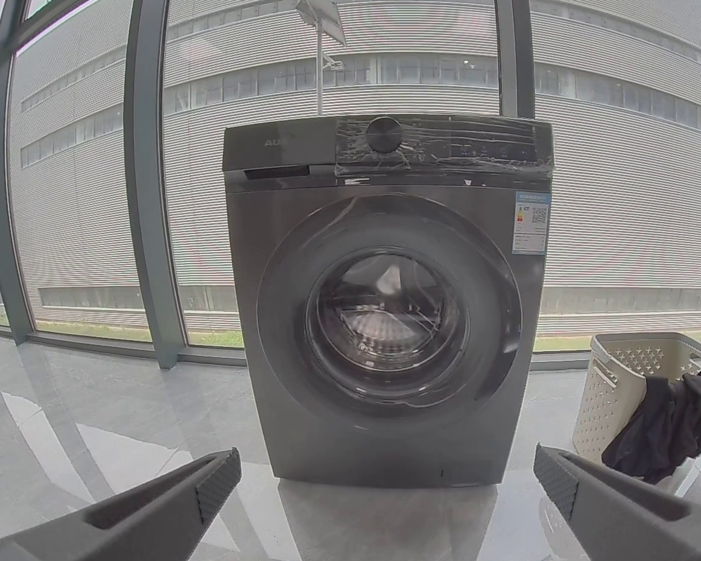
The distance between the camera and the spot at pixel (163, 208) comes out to 128.4 cm.
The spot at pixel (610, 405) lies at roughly 56.7 cm from the camera.
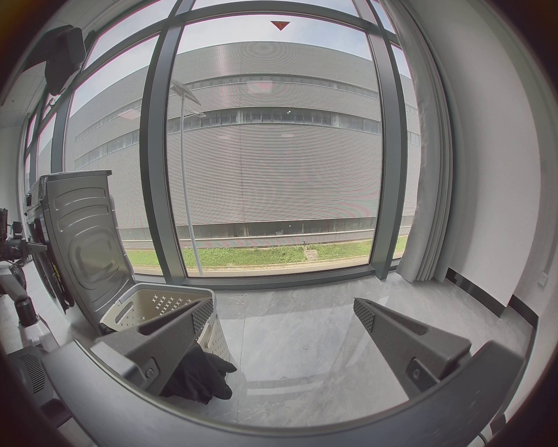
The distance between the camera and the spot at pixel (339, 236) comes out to 100.6 cm.
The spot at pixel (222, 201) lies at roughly 85.6 cm from the camera.
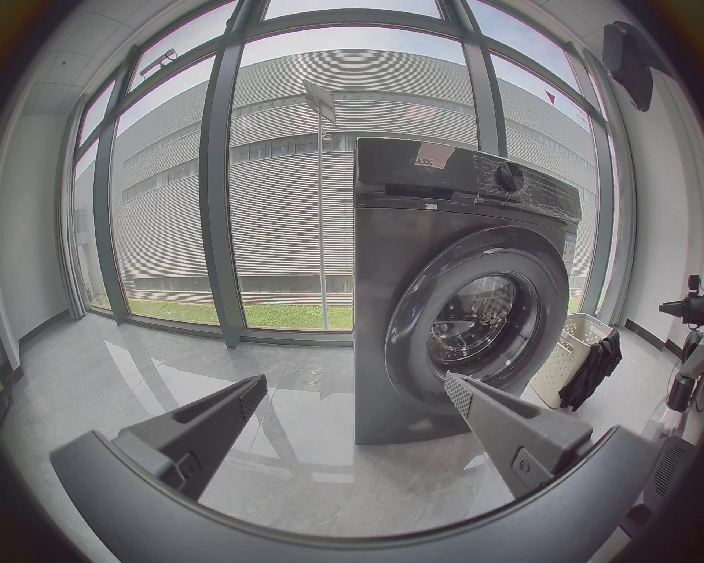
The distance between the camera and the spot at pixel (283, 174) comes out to 87.6 cm.
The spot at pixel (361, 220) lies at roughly 30.6 cm from the camera.
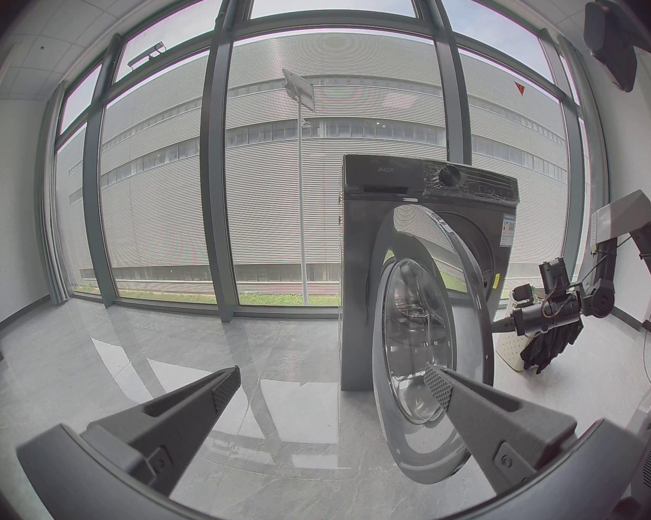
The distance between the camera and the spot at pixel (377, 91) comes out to 94.9 cm.
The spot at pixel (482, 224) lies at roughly 49.3 cm from the camera.
